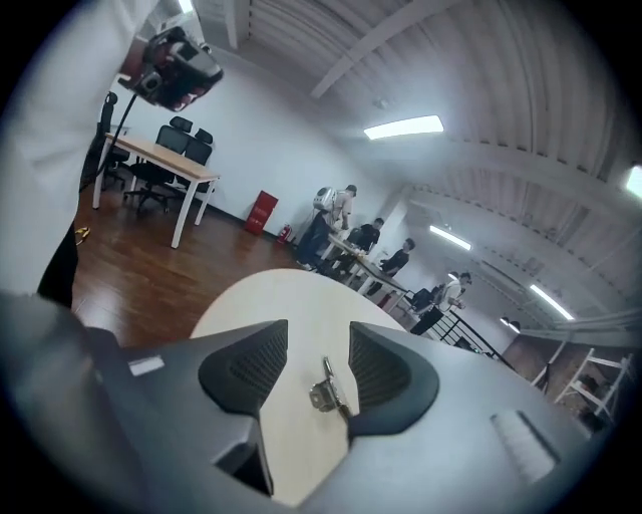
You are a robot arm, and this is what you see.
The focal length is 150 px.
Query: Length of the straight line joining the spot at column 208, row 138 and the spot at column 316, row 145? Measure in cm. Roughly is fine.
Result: 138 centimeters
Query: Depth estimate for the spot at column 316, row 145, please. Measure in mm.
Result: 1797 millimeters
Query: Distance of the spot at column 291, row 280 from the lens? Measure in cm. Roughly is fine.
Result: 41 centimeters
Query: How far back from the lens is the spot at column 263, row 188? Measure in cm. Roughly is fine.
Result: 185 centimeters
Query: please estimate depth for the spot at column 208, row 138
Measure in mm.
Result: 1252 millimeters
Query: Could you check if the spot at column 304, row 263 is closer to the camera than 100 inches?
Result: Yes
